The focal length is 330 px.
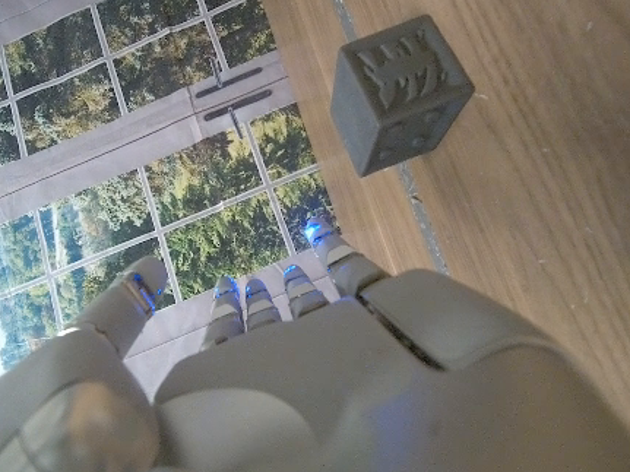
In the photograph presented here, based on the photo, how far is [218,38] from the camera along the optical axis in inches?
22.57

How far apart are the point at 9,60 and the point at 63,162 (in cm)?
23.5

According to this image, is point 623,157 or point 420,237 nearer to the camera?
point 623,157

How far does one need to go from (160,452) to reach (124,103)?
0.628m

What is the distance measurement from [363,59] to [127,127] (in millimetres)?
493

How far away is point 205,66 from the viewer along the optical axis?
561 millimetres

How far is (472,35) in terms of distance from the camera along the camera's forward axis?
0.180m

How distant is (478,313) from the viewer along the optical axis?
0.070 m

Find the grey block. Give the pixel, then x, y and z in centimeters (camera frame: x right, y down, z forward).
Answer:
[399,91], at (4.3, -7.1, 18.9)

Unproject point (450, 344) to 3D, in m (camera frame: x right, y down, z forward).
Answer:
(0.024, 0.018, 0.066)

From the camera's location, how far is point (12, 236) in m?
0.466

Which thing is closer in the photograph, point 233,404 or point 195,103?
point 233,404

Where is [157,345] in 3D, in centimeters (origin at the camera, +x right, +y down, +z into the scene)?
(-24.5, 15.6, 46.6)

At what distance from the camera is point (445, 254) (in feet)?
0.876

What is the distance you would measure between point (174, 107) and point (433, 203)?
0.472 meters

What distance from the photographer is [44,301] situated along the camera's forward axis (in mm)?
454

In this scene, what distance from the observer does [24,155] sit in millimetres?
496

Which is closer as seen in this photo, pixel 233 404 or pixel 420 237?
pixel 233 404
